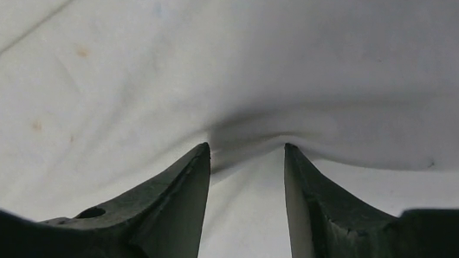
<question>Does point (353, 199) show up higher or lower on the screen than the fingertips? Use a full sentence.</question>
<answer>In the image, point (353, 199) appears lower than the fingertips.</answer>
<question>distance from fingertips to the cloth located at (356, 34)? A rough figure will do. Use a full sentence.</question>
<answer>From the fingertips, the distance to the cloth comes to 3 in.</answer>
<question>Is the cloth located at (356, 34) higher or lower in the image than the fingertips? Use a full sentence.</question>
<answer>The cloth located at (356, 34) is higher in the image.</answer>
